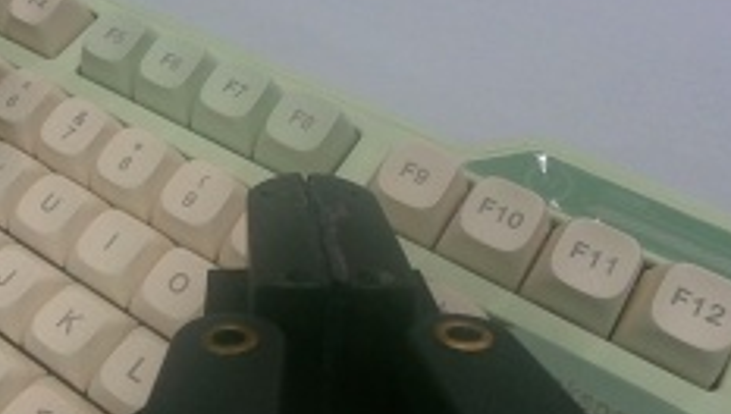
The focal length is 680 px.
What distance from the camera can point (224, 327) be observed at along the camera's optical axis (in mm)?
73

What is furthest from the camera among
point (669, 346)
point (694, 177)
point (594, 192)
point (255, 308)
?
point (694, 177)

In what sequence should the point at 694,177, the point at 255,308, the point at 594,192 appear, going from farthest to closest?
1. the point at 694,177
2. the point at 594,192
3. the point at 255,308

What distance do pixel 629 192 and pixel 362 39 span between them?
0.106m

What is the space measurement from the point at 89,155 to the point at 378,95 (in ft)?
0.309

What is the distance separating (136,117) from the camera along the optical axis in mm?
163

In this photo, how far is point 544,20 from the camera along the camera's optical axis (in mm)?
236

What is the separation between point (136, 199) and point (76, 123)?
2.6cm

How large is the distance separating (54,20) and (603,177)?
0.141m

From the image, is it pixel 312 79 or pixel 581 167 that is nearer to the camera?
pixel 581 167

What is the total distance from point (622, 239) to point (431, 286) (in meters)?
0.037

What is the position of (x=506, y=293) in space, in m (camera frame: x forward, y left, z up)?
(0.139, -0.027, -0.017)

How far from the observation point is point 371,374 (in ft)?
0.264

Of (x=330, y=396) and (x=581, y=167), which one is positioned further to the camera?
(x=581, y=167)

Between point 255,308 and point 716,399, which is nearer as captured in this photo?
point 255,308

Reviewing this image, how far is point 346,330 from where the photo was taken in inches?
3.12

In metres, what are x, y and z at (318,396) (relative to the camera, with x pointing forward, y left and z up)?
(0.080, 0.006, -0.022)

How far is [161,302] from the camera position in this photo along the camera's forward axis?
132mm

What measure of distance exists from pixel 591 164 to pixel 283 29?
11.5cm

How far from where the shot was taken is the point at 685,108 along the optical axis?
0.216 metres

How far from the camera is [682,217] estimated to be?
15.1cm

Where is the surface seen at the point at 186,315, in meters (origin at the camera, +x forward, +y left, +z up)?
(0.131, 0.035, -0.021)

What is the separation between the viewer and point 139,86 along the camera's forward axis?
162mm
